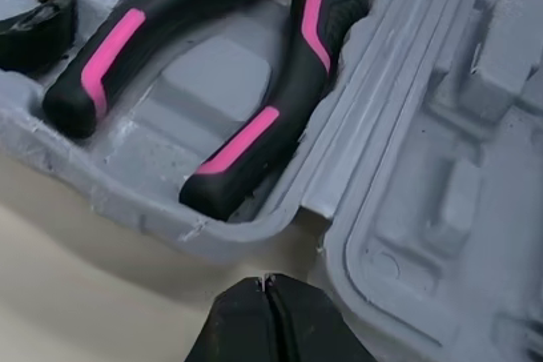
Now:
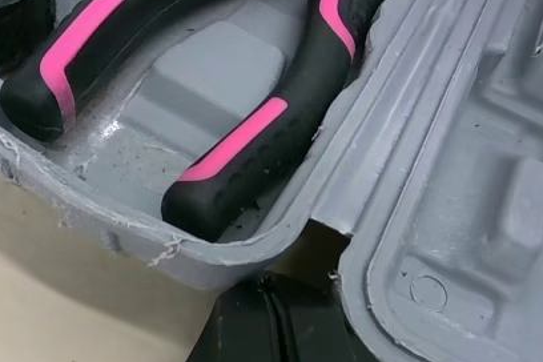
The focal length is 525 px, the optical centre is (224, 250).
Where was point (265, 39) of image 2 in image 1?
[255, 52]
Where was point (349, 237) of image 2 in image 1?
[331, 220]
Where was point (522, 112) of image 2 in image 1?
[459, 123]
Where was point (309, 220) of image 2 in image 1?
[300, 206]
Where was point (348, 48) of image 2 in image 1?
[324, 64]
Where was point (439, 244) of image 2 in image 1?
[395, 227]
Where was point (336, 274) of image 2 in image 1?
[322, 248]
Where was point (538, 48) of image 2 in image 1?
[473, 69]
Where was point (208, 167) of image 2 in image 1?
[219, 162]
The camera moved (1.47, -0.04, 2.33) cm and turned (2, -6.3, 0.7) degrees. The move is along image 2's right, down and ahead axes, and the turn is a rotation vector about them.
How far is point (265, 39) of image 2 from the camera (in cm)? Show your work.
Same point in image 1: (255, 52)
Lens distortion: small
Without the rotation = (255, 52) rotated by (-2, 6.3, -0.7) degrees = (310, 70)
Parallax in x = 310 - 265 = 45 px
Pixels from centre = 310 - 224 = 86 px
Depth = (focal length · move right - pixels from centre · move ahead) / parallax = (525 · 1.47 - 86 · 2.33) / 45 = (771.75 - 200.38) / 45 = 571.37 / 45 = 12.7 cm
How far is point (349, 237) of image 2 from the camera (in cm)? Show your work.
Same point in image 1: (331, 220)
Lens distortion: small
Without the rotation = (331, 220) rotated by (-2, 6.3, -0.7) degrees = (392, 236)
Parallax in x = 392 - 349 = 43 px
Pixels from centre = 392 - 224 = 168 px
Depth = (focal length · move right - pixels from centre · move ahead) / parallax = (525 · 1.47 - 168 · 2.33) / 43 = (771.75 - 391.44) / 43 = 380.31 / 43 = 8.8 cm
